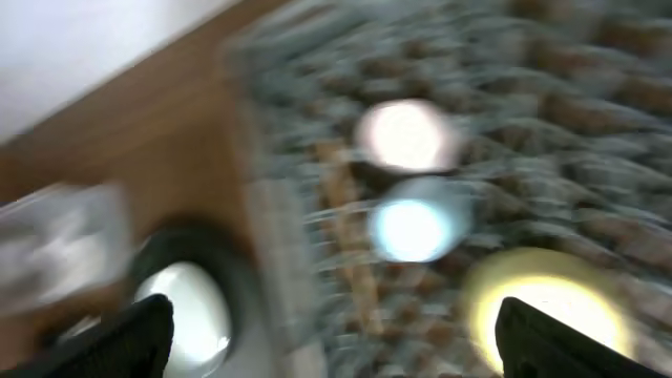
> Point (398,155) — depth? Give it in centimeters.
about 30.0 cm
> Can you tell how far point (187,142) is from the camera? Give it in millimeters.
about 582 mm
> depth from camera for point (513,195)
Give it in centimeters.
about 34.3 cm
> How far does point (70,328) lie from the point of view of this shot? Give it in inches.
about 30.5 in
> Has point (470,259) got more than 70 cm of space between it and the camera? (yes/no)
no
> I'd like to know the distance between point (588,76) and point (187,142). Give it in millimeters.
about 556 mm
